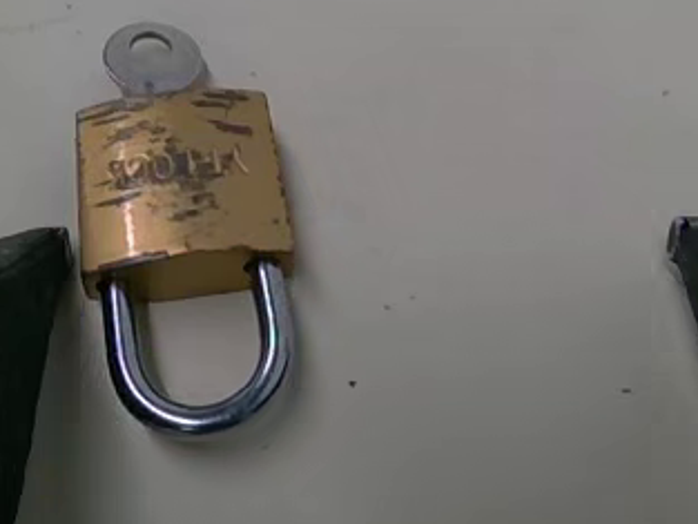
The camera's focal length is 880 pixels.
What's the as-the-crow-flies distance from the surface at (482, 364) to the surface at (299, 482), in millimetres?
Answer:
25
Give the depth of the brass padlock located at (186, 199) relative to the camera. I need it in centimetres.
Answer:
9.7
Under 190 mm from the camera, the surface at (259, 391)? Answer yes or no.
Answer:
yes
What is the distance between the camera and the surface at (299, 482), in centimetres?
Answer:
9.4
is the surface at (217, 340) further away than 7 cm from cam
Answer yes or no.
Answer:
yes
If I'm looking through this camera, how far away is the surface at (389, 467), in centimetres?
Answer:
9.6
